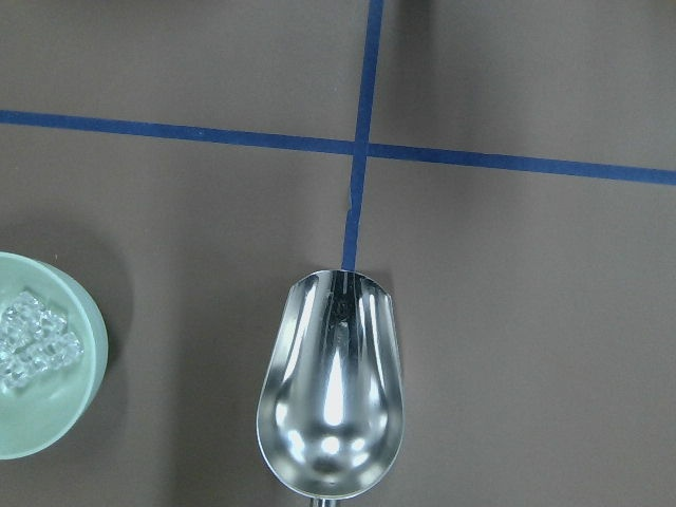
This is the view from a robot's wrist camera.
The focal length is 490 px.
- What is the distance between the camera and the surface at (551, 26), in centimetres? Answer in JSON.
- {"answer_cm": 34.8}
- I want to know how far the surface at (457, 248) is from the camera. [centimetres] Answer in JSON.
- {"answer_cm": 35.7}
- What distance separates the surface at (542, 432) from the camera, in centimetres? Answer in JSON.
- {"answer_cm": 35.7}
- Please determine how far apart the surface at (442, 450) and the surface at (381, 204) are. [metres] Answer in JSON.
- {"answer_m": 0.187}
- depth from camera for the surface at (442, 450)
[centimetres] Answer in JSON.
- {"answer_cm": 36.1}
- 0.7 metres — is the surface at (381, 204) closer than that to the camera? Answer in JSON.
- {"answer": true}
